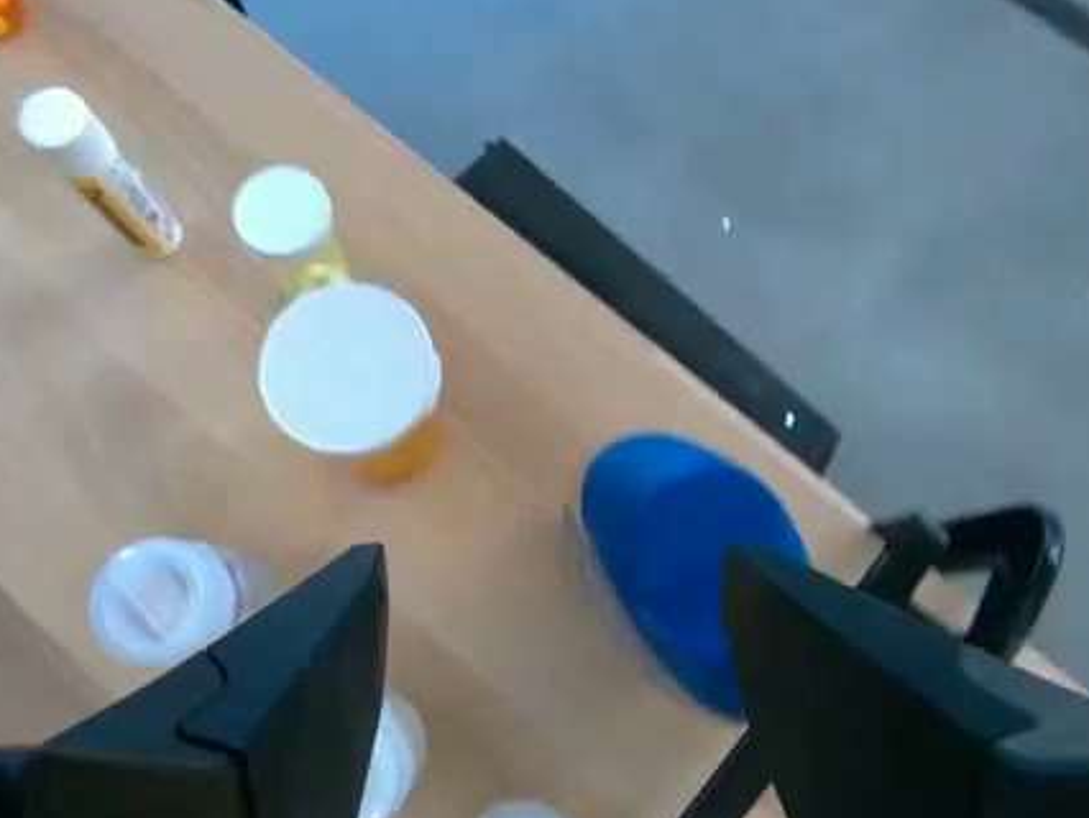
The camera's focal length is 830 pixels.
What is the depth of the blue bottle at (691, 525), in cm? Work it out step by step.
Physical size ≈ 4.3 cm
Endpoints: (644, 641), (721, 455)
Size in pixels = √((721 − 644)² + (641 − 455)²) = 201 px
Distance from the camera = focal length × physical size ÷ size in pixels = 830 × 4.3 ÷ 201 = 17.8 cm
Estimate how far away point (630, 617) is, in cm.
18.3
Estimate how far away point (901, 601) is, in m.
0.231
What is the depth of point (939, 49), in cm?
143.8
